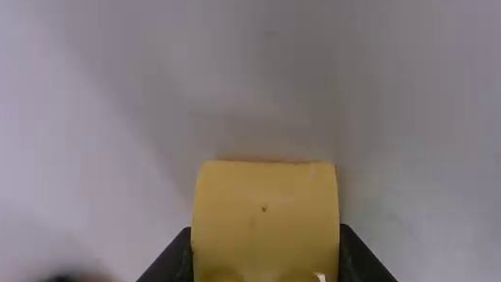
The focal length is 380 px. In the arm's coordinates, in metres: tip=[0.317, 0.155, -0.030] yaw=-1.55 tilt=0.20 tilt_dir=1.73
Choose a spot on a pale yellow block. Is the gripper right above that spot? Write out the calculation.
Pale yellow block: at (267, 225)
Spot straight below the gripper: (267, 246)
Gap right in the image ≈ 0.001 m
Gap up in the image ≈ 0.016 m
Image right, in the arm's axes = (cos(yaw), sin(yaw)) = (cos(-1.55), sin(-1.55)) = (0.021, -1.000)
Image up, in the arm's axes = (-sin(yaw), cos(yaw)) = (1.000, 0.021)
Move = gap right · image right + gap up · image up = 0.001 · (0.021, -1.000) + 0.016 · (1.000, 0.021) = (0.016, -0.001) m
Goal = tip + move = (0.317, 0.155) + (0.016, -0.001) = (0.333, 0.154) m
Length of the move = √(0.016² + (-0.001)²) = 0.016 m
Lined up (within 0.02 m)? 0.016 < 0.02, so yes
